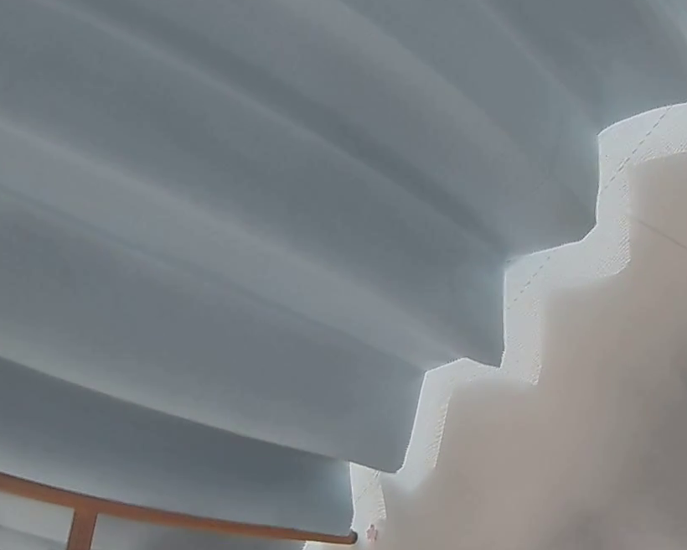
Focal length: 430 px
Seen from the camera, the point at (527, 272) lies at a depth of 51 cm.
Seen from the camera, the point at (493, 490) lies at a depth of 41 cm.
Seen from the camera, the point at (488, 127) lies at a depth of 35 cm.
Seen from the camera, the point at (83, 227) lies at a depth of 43 cm.
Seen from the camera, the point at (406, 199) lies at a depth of 46 cm.
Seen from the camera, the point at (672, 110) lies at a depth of 41 cm.
